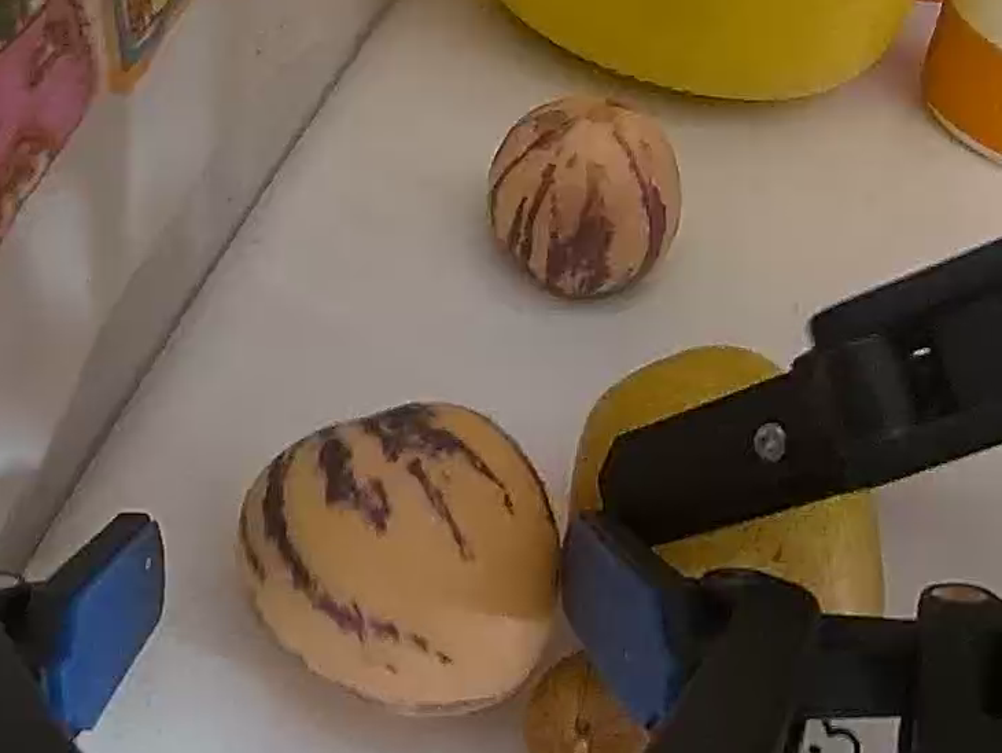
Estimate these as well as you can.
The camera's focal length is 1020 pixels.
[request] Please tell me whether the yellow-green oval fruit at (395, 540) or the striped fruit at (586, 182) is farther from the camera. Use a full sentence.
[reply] In terms of distance to the camera, between the yellow-green oval fruit at (395, 540) and the striped fruit at (586, 182) the larger belongs to the striped fruit.
